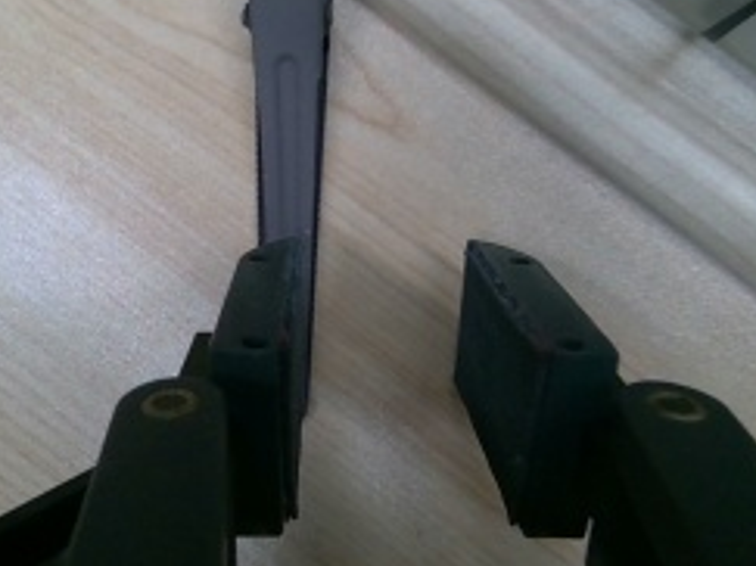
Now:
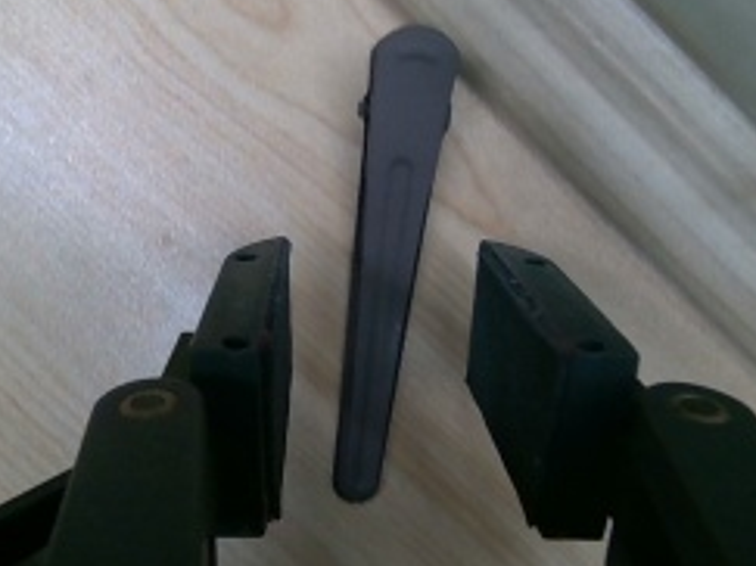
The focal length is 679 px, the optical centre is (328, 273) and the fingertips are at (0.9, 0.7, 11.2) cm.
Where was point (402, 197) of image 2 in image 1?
[292, 93]
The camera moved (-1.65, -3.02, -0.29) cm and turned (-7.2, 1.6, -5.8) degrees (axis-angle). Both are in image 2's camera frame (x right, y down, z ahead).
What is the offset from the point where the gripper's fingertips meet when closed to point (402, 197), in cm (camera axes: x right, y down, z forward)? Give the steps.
Same point in image 1: (292, 93)
Lens distortion: small
Corrected for the turn = (292, 93) rotated by (7.2, -1.6, 5.8) degrees = (295, -6)
Disparity in y = -6 − 197 = -203 px
Pixels from centre = -6 − 273 = -279 px
Depth = (focal length × move down − pixels from centre × move ahead) ÷ disparity = (679 × (-3.02) − (-279) × (-0.29)) ÷ (-203) = (-2050.58 − 80.91) ÷ (-203) = -2131.49 ÷ (-203) = 10.5 cm
Right of the camera = (x − centre x) × depth ÷ focal length = (402 − 328) × 10.5 ÷ 679 = 1.1 cm
Down from the camera = (y − centre y) × depth ÷ focal length = (197 − 273) × 10.5 ÷ 679 = -1.2 cm
From the fingertips = (right, down, depth) − fingertips = (1.1, -1.2, 10.5) − (0.9, 0.7, 11.2) = (0.2, -1.9, -0.7) cm
Would the fingertips close on that exact spot? no
